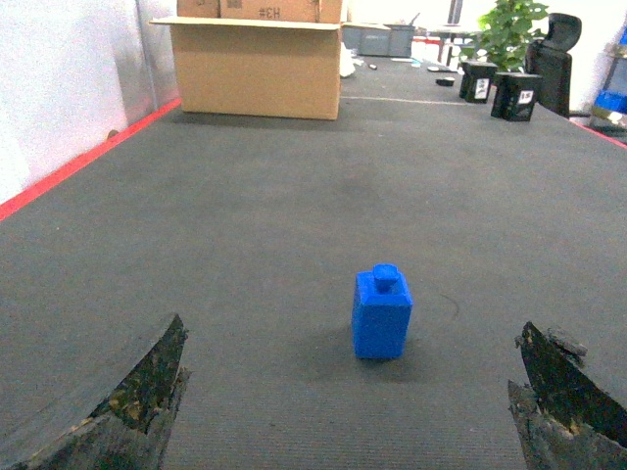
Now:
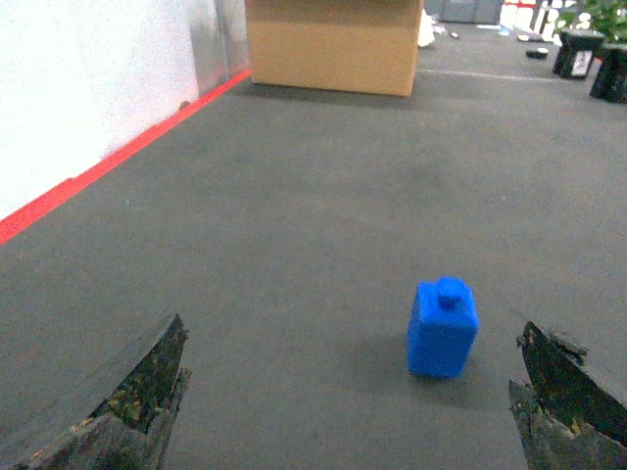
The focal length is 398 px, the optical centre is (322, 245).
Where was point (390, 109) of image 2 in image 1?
[319, 131]
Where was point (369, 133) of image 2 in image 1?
[301, 153]
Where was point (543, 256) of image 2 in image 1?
[465, 248]
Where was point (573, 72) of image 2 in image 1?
[476, 97]
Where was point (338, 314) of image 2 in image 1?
[285, 314]
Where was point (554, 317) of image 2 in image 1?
[479, 298]
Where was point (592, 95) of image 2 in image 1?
[493, 115]
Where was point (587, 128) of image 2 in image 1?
[492, 142]
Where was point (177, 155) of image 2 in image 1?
[109, 181]
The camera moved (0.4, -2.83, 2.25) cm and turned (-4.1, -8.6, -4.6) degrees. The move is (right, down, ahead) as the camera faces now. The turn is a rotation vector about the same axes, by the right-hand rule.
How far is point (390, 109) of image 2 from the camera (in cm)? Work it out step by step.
Same point in image 1: (319, 131)
Lens distortion: small
Corrected for the turn = (319, 131) rotated by (4.1, 8.6, 4.6) degrees = (390, 100)
Disparity in y = 100 - 109 = -9 px, too small to triangulate
Depth by eye: about 98.2 cm
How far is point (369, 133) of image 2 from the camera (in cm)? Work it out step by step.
Same point in image 1: (301, 153)
Lens distortion: small
Corrected for the turn = (301, 153) rotated by (4.1, 8.6, 4.6) degrees = (370, 123)
Disparity in y = 123 - 133 = -10 px
Pixels from centre = 123 - 245 = -122 px
Depth = (focal length * move down - pixels from centre * move ahead) / disparity = (398 * (-2.83) - (-122) * 2.25) / (-10) = (-1126.34 - (-274.5)) / (-10) = -851.84 / (-10) = 85.2 cm
